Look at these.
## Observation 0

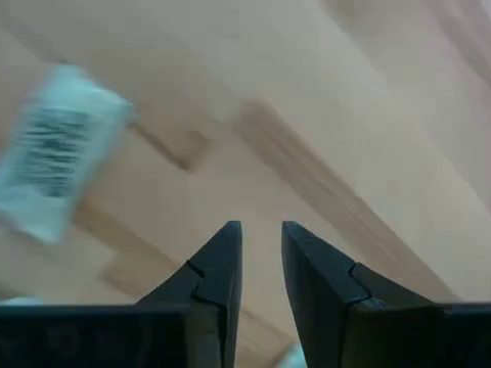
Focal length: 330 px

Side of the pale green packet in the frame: left.
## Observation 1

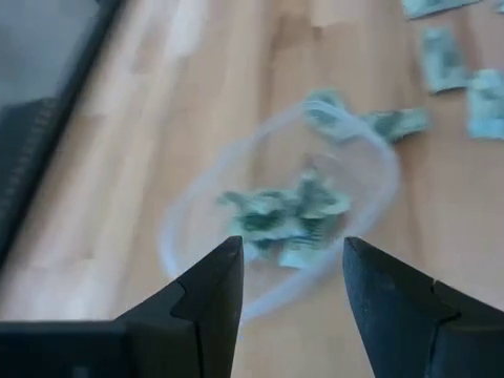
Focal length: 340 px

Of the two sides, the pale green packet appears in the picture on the right.
